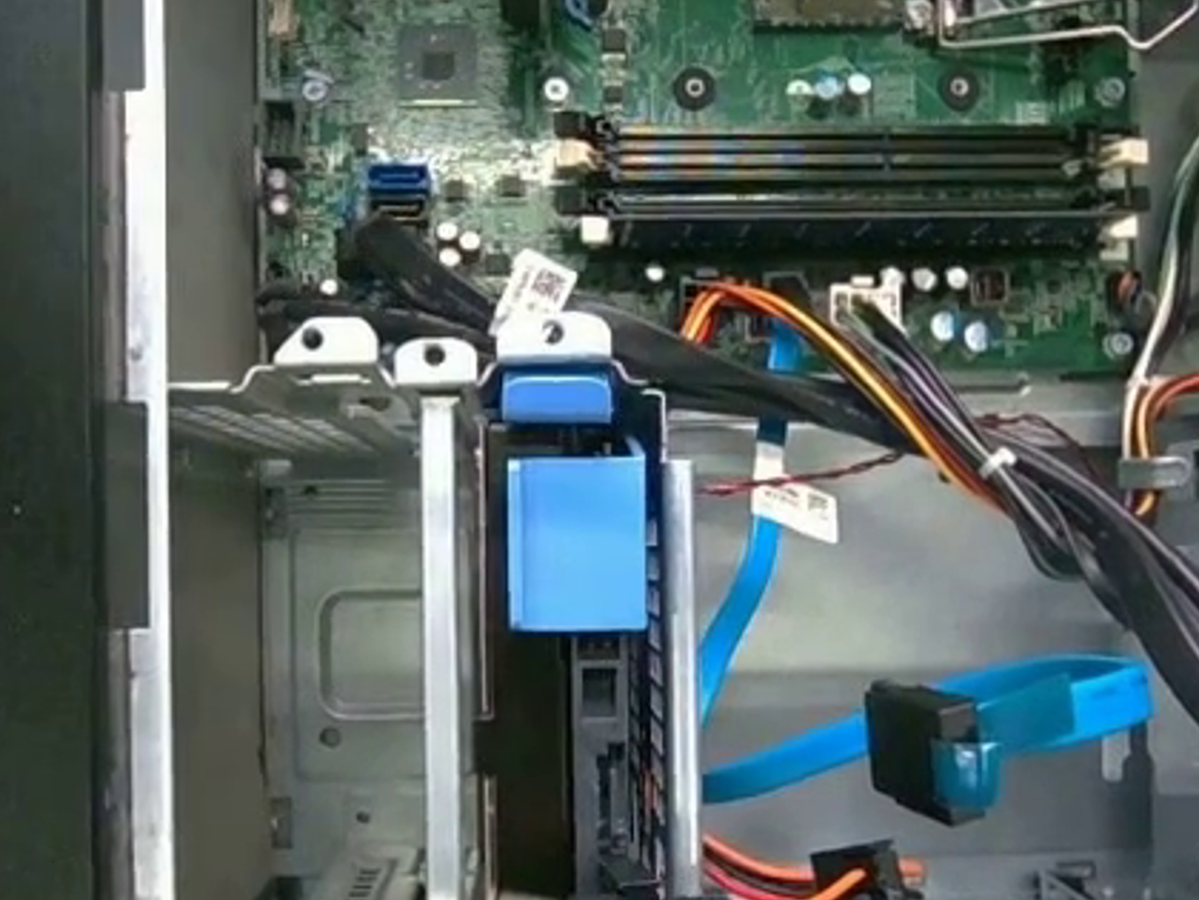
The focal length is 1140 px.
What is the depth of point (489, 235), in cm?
31.2
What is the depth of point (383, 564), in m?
0.324
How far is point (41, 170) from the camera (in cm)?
15.3
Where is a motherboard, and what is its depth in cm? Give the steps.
Pixel: (643, 50)
Opposite edges: (261, 94), (1131, 94)
Apparent size = 1131 - 261 = 870 px
True size ~ 24.3 cm
Depth = focal length * true size / apparent size = 1140 * 24.3 / 870 = 31.8 cm
